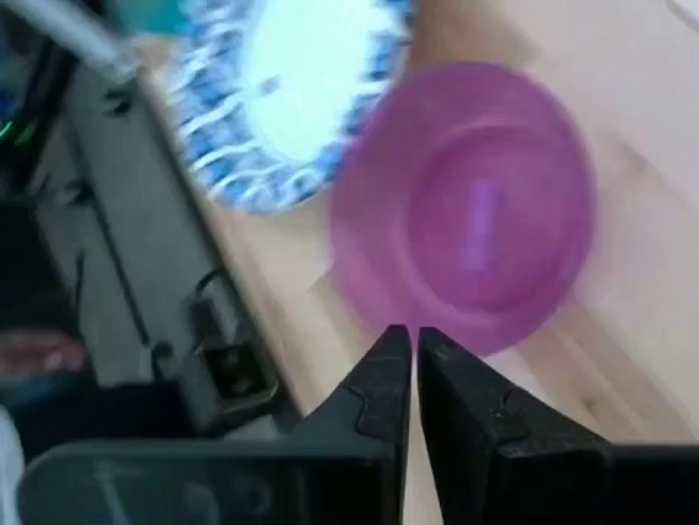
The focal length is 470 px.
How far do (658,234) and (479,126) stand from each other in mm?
91

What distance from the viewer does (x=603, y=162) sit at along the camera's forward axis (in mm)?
190

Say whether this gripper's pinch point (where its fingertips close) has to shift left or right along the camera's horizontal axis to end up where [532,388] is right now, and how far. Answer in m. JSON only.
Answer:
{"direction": "right", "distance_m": 0.068}

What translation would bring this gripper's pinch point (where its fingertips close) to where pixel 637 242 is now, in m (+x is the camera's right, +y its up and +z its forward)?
(0.099, 0.027, 0.073)

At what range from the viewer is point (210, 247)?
1.196 feet

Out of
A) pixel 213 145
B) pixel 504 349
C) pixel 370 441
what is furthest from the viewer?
pixel 213 145

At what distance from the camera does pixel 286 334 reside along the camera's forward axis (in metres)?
0.31

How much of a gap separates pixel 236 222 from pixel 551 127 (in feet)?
0.74

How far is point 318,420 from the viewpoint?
0.06 meters

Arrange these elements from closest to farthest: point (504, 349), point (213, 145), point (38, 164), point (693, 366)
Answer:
point (693, 366)
point (504, 349)
point (213, 145)
point (38, 164)

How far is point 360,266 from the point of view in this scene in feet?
0.84

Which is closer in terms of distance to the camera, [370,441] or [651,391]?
[370,441]

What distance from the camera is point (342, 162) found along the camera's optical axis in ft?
0.73

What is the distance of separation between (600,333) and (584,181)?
2.51 inches

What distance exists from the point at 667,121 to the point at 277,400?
253 mm

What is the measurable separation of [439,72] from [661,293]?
14.1 cm

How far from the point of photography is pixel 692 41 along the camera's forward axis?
6.68 inches

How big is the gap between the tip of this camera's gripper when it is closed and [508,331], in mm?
119

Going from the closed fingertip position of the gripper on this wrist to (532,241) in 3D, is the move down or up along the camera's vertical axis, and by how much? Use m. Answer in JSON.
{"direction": "up", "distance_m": 0.029}

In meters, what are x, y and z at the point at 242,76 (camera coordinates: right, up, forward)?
(-0.075, 0.131, 0.336)

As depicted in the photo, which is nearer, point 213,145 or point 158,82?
point 213,145

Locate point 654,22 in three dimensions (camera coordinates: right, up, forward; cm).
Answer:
(11.9, 9.3, 17.8)

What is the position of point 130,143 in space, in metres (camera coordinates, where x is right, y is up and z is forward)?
(-0.210, 0.114, 0.460)

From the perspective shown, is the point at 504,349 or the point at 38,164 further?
the point at 38,164

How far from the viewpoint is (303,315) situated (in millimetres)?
303

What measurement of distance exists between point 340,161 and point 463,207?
6.3 centimetres

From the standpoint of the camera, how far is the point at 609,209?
18.8 cm
